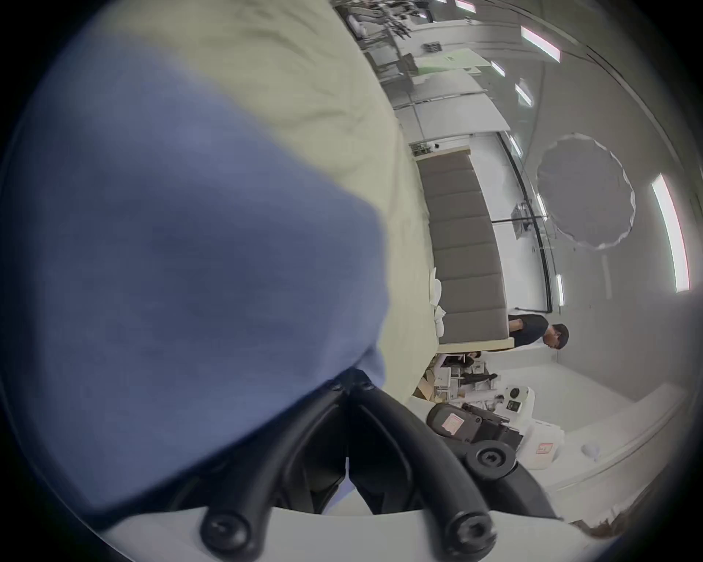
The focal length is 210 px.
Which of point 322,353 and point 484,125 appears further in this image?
point 484,125

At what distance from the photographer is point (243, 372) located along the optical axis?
0.070 meters

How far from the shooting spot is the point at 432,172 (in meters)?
1.092

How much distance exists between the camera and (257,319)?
7.9 centimetres

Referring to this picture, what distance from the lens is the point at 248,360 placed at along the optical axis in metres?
0.073

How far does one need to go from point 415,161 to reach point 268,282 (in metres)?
1.359

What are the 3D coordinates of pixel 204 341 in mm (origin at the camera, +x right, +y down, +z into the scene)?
(-53, 22, 62)

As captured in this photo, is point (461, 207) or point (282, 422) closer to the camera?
point (282, 422)

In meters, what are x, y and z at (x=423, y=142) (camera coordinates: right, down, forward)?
(0.974, -1.885, 2.294)

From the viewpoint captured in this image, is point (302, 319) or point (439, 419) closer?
point (302, 319)

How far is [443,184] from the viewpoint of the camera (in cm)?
105.0

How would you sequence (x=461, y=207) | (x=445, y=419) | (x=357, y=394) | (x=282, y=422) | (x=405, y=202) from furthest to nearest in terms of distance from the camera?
(x=461, y=207)
(x=405, y=202)
(x=445, y=419)
(x=357, y=394)
(x=282, y=422)

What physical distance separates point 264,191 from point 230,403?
9.1 centimetres

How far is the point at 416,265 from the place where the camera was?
1.678 feet

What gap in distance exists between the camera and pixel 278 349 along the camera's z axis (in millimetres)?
84

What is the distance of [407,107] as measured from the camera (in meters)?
2.498

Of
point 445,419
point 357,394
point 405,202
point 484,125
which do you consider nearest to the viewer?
point 357,394

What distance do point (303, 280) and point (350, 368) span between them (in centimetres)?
5.6

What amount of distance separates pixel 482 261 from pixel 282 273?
1061 mm

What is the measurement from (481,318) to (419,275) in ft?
1.887

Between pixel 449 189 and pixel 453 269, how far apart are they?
0.474 meters

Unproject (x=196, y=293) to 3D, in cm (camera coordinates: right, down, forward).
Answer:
(-5.5, 0.4, 6.1)

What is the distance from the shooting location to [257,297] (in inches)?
3.17
